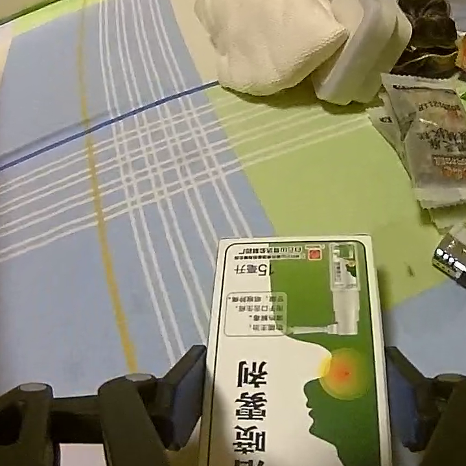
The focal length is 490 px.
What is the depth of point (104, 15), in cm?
35.1
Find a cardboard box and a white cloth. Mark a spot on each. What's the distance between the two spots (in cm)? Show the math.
Cardboard box: pixel (296, 399), depth ~ 13.3 cm
White cloth: pixel (271, 30), depth ~ 24.1 cm
Offset across the image ~ 15.7 cm
Depth offset = 24.1 - 13.3 = 10.8 cm
Total distance = sqrt(offset across the image**2 + depth offset**2) = sqrt(15.7**2 + 10.8**2) = 19.1 cm
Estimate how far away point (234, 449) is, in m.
0.12
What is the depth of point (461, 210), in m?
0.21
